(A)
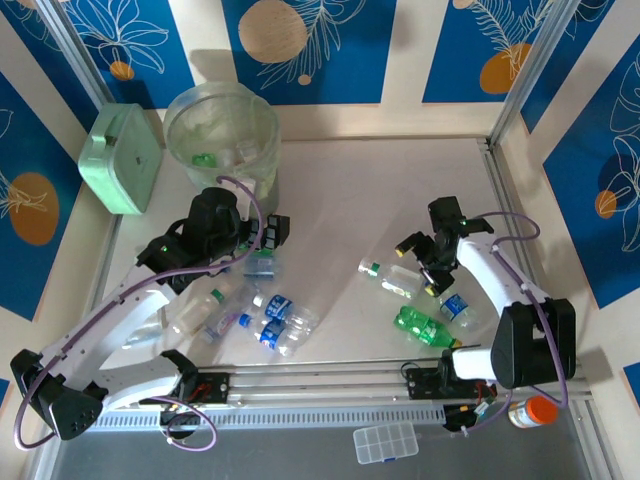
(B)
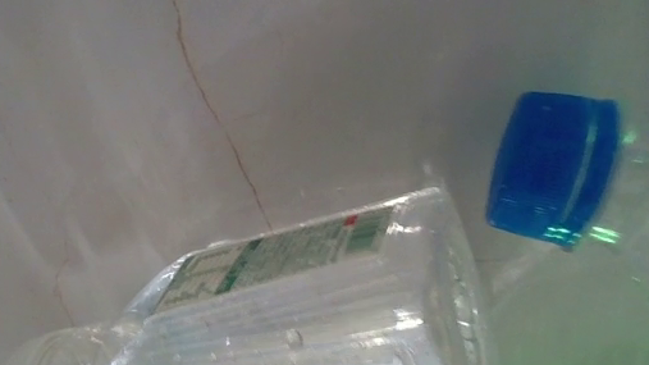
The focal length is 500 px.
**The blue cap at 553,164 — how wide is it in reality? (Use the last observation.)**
I'd put it at 2.1 centimeters.

